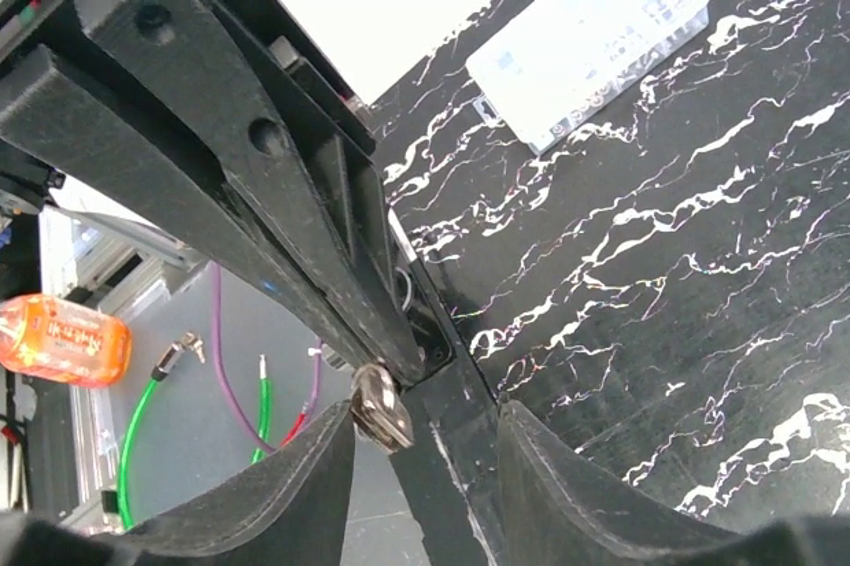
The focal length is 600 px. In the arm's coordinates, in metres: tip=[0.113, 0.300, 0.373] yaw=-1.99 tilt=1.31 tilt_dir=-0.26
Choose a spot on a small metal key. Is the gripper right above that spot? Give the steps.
Small metal key: at (381, 409)
Spot straight below the gripper: (672, 522)
Error right in the image ≈ -0.019 m
Error up in the image ≈ 0.006 m
Image right, in the arm's axes = (cos(yaw), sin(yaw)) = (cos(-1.99), sin(-1.99)) = (-0.407, -0.913)
Image up, in the arm's axes = (-sin(yaw), cos(yaw)) = (0.913, -0.407)
Move = error right × image right + error up × image up = -0.019 × (-0.407, -0.913) + 0.006 × (0.913, -0.407) = (0.013, 0.015) m
New position = tip + move = (0.113, 0.300) + (0.013, 0.015) = (0.126, 0.315) m
Length of the move = √(0.013² + 0.015²) = 0.01985 m
Lined up (within 0.02 m)? 0.01985 < 0.02, so yes
